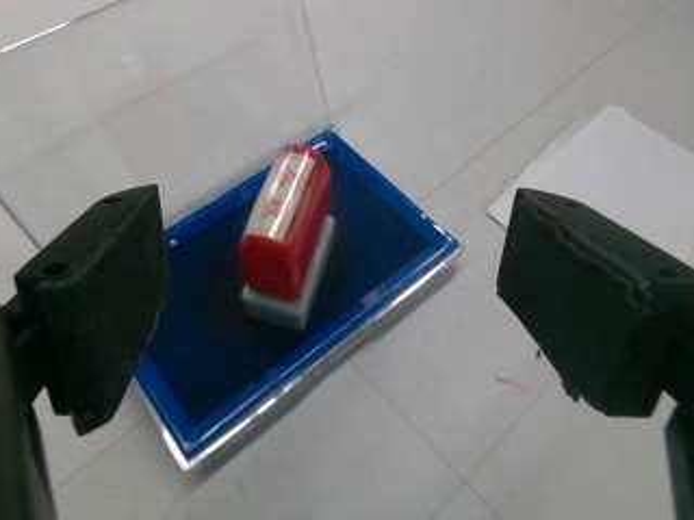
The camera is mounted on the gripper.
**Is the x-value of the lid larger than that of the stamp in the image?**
no

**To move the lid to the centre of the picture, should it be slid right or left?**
right

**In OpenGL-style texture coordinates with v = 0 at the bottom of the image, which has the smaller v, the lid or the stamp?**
the stamp

